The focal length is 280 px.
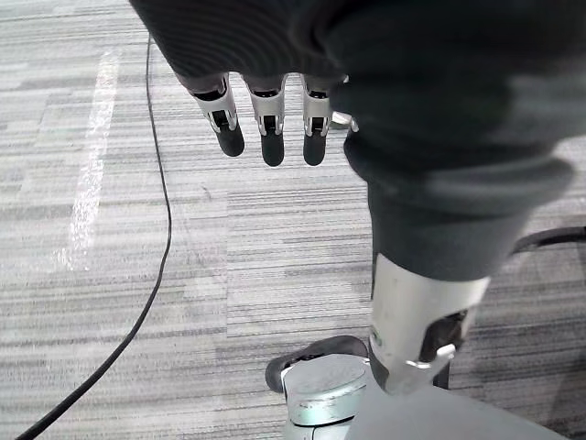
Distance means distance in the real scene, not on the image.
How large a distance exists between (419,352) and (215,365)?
49.1 centimetres

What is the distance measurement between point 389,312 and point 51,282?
0.700 meters

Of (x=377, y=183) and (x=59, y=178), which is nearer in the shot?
(x=377, y=183)

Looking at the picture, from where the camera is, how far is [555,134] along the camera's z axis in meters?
0.052

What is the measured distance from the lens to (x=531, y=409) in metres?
0.477

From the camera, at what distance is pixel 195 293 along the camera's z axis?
0.536 meters

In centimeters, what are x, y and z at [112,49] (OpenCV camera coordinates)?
(-51.0, -48.3, 74.6)

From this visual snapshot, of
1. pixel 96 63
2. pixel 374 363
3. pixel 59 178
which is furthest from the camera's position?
pixel 96 63

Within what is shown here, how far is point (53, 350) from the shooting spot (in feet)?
1.668

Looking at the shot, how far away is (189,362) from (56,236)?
0.392m

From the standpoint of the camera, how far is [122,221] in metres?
0.589

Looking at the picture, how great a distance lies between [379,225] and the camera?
0.077 m

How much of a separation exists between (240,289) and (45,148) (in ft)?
1.920

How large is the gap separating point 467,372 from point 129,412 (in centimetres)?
59.5

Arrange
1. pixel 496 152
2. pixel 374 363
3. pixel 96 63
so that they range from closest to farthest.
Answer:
pixel 496 152 → pixel 374 363 → pixel 96 63

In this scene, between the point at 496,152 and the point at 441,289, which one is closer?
the point at 496,152

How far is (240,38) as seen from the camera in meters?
0.071

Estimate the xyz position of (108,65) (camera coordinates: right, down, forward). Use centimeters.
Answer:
(-50.7, -43.0, 72.9)

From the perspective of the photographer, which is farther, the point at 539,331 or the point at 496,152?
the point at 539,331

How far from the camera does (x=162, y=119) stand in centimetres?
67.5

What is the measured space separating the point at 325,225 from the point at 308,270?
0.101m

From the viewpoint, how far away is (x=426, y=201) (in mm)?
63

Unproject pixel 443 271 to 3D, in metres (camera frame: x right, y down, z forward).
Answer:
(0.038, 0.011, 0.073)
